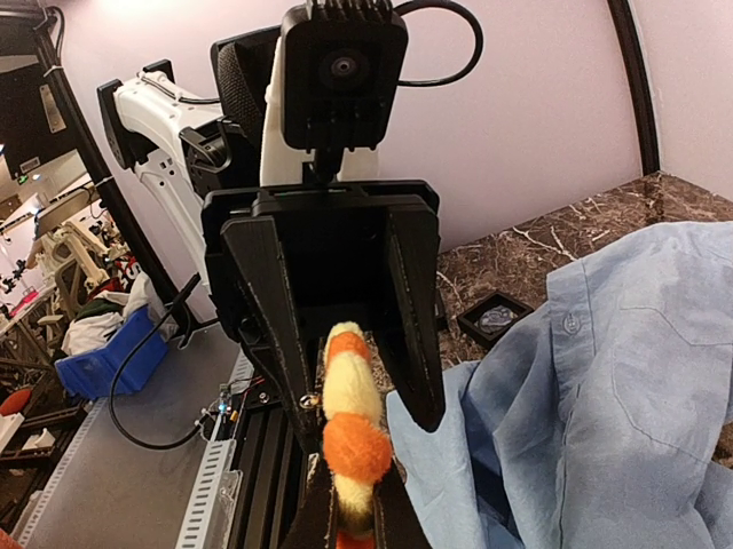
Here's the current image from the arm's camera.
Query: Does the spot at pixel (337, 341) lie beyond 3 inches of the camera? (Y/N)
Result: Y.
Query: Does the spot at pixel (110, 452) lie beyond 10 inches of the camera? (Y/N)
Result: Y.
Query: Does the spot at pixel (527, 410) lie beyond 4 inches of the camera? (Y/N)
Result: Y.
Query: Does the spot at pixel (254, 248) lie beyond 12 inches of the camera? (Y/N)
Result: N.
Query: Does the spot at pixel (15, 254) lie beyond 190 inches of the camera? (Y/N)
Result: N.
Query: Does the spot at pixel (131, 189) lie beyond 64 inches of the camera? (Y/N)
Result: N.
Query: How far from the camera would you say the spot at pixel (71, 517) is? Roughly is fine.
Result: 15 inches.
